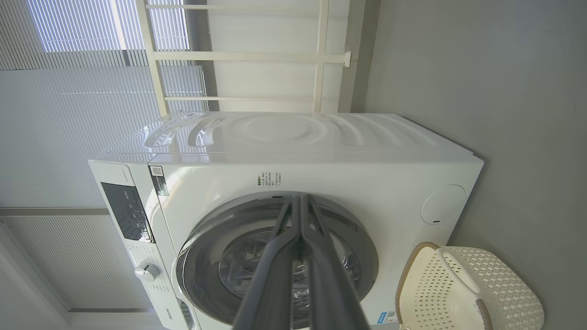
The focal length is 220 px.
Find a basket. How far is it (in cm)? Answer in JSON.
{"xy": [496, 299], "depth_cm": 34.6}
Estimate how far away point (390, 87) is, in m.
0.86
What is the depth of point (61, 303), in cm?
184.6
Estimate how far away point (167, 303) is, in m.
0.61
